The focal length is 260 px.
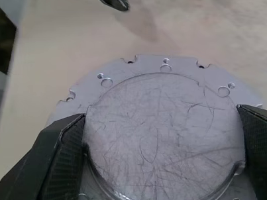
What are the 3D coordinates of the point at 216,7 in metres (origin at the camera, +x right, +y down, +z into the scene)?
(0.064, -0.072, 0.201)

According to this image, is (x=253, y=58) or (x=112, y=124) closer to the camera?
(x=112, y=124)

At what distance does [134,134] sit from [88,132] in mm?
17

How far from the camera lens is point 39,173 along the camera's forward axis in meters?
0.063

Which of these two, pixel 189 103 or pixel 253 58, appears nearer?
pixel 189 103

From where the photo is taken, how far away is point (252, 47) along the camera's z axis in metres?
0.176

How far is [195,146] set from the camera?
0.091 metres

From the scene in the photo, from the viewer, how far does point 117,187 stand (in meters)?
0.084

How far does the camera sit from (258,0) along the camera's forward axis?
20.0cm

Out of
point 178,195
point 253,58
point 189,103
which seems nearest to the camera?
point 178,195

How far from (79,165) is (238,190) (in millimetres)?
54

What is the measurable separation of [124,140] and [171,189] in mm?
24

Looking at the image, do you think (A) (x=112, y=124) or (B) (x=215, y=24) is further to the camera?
(B) (x=215, y=24)

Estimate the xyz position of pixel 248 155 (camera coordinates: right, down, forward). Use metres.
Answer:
(0.040, 0.020, 0.090)

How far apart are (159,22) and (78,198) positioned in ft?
0.486

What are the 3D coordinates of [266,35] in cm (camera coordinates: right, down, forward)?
(9.2, -4.5, 18.0)

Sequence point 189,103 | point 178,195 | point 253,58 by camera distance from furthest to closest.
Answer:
point 253,58, point 189,103, point 178,195

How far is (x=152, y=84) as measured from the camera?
109 mm

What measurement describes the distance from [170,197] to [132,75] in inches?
2.15

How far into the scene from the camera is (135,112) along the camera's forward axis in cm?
10.1

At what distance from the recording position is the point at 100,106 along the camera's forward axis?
10.4 cm

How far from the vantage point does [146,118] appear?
0.099 meters

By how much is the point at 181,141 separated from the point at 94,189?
3.4cm
